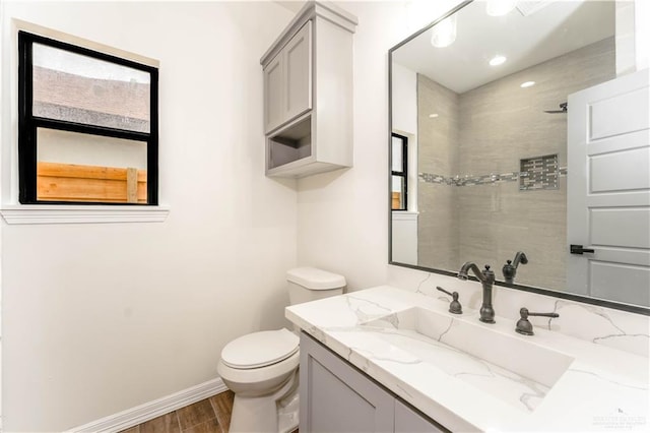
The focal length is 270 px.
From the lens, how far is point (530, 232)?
94 centimetres

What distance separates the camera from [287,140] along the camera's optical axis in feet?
6.93

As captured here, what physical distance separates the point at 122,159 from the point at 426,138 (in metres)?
1.78

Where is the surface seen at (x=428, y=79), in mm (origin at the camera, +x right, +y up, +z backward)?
(494, 655, -1286)

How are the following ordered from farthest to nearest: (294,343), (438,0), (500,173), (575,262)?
(294,343) > (438,0) > (500,173) > (575,262)

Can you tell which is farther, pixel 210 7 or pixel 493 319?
pixel 210 7

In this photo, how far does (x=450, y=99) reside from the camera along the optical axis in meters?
1.19

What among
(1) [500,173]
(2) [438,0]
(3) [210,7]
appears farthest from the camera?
(3) [210,7]

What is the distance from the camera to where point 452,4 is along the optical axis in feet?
3.80

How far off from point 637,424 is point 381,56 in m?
1.60

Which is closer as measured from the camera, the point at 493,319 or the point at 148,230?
the point at 493,319

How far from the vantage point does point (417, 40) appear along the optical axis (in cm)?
129

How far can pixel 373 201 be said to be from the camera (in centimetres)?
152

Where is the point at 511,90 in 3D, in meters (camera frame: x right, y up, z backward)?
(0.69, 0.46, -0.99)

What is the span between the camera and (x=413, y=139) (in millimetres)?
1331

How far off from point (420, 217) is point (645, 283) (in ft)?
2.39

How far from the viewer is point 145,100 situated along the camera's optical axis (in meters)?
1.64

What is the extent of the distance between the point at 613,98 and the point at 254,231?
1873mm

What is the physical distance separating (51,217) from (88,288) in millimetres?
408

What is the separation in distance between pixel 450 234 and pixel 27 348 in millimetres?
2095

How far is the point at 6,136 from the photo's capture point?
127cm

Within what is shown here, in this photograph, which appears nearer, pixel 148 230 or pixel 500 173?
pixel 500 173

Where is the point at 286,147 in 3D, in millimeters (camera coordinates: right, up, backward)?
(-300, 540, -2113)
